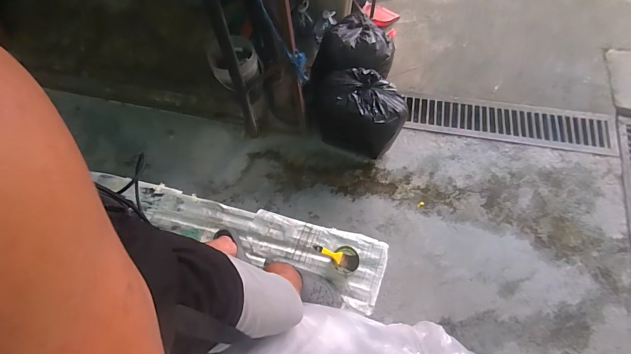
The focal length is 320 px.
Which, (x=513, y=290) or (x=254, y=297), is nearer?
(x=254, y=297)

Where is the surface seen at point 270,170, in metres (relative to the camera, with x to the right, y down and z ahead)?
(-0.299, -0.041, 2.118)

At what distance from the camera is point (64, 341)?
0.12 meters

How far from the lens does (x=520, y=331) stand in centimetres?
165.8

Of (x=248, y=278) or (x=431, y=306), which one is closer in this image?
(x=248, y=278)

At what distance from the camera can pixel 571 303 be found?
5.595 feet

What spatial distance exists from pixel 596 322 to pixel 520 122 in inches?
48.29

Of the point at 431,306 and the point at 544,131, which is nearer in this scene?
the point at 431,306

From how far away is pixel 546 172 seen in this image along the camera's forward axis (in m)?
2.00

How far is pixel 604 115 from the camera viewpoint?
2114 millimetres

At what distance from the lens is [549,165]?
2.02 metres

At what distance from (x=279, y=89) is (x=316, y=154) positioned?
0.57 meters

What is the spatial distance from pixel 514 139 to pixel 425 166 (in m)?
0.62

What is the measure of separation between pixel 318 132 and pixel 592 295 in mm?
1760

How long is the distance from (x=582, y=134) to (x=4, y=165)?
272.6cm

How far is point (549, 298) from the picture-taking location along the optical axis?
1706 millimetres

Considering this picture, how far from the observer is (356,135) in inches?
74.63

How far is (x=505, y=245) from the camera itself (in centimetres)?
184.3

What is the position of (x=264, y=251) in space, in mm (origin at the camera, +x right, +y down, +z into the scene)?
(-195, 286, 1230)

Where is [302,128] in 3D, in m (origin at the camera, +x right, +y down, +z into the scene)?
(-0.086, -0.315, 2.092)

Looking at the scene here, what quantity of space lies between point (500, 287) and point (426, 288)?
39.5 centimetres

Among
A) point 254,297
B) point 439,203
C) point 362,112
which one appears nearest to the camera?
point 254,297

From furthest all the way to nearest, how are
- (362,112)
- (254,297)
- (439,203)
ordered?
(439,203), (362,112), (254,297)
